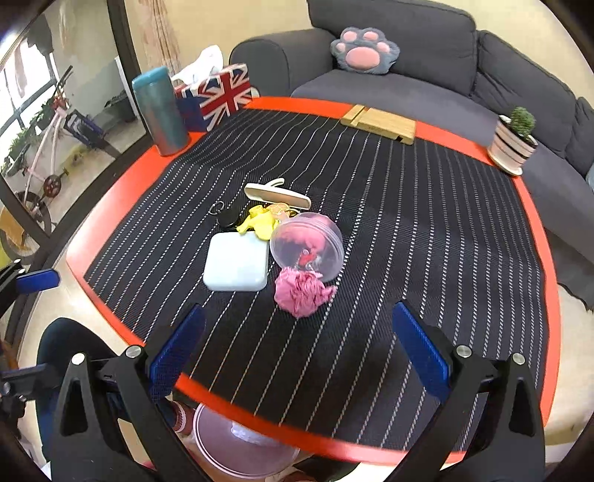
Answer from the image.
Query: For the crumpled pink paper at (302,291), is its width over 0.016 meters?
Result: Yes
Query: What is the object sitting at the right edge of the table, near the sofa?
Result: A small potted cactus
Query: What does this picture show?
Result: Two black robot grippers with blue pads reach toward an orange-edged table with a striped black mat and several small items on it, with a grey sofa behind.
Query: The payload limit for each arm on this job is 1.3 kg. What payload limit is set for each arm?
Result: The payload limit for each arm is 1.3 kg.
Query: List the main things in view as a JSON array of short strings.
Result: ["table with orange edge", "black striped table mat", "grey sofa", "paw-shaped cushion", "potted cactus", "wooden block", "tissue box", "teal bottle", "white case", "yellow object", "clear round container", "crumpled pink item", "bicycle", "bin", "robot grippers"]
